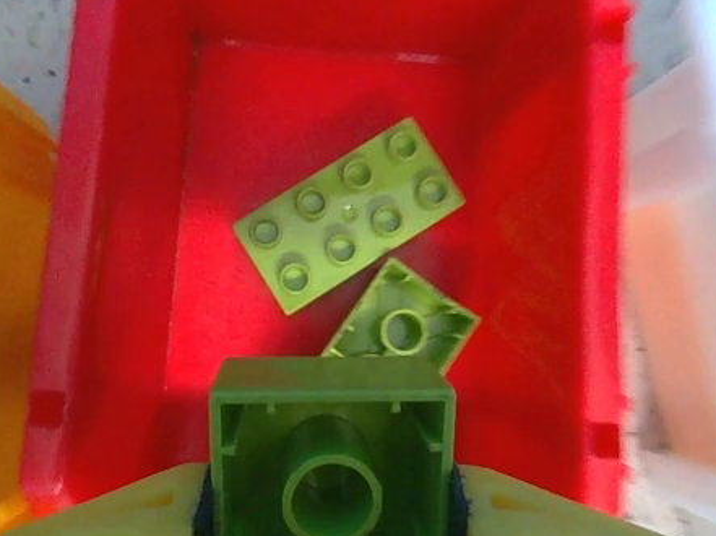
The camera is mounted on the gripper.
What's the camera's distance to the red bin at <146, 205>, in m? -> 0.164 m
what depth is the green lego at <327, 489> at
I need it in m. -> 0.096 m
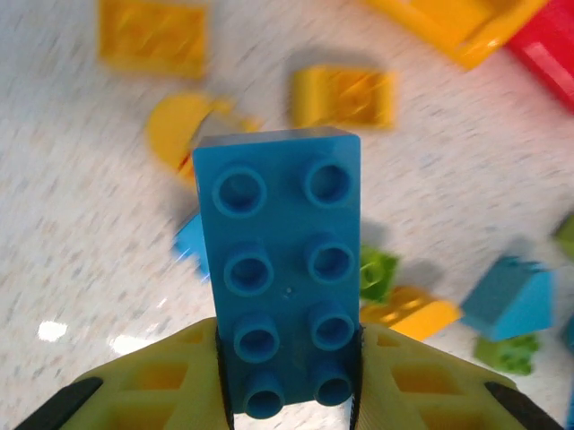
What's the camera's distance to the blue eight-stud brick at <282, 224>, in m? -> 0.068 m
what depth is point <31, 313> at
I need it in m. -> 0.177 m
